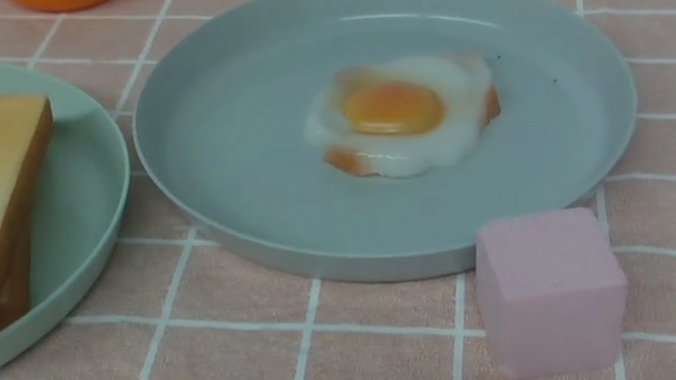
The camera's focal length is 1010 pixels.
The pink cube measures 4 centimeters across.
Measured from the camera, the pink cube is 28 centimeters away.
